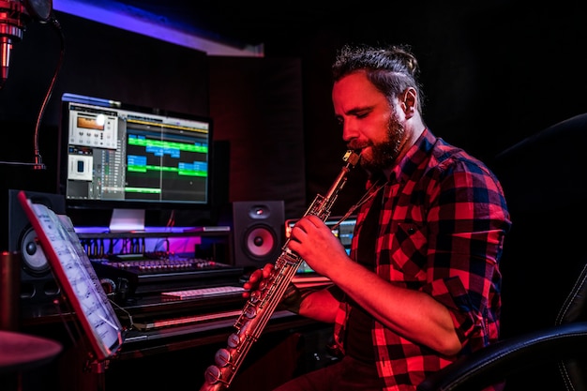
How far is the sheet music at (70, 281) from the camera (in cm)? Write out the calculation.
Opposite edges: (21, 190), (104, 359)
True size ≈ 41.5 cm
Size in pixels = √((104 − 21)² + (359 − 190)²) = 188 px
Focal length ≈ 500 px
Distance = focal length × true size ÷ size in pixels = 500 × 41.5 ÷ 188 = 110.4 cm
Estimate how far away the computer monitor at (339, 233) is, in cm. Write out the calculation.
Opposite edges: (284, 230), (354, 230)
True size ≈ 33.1 cm
Size in pixels = 354 − 284 = 70 px
Distance = focal length × true size ÷ size in pixels = 500 × 33.1 ÷ 70 = 236.4 cm
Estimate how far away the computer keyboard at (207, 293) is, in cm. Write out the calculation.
Opposite edges: (164, 297), (243, 288)
True size ≈ 27.8 cm
Size in pixels = √((243 − 164)² + (297 − 288)²) = 80 px
Distance = focal length × true size ÷ size in pixels = 500 × 27.8 ÷ 80 = 173.8 cm
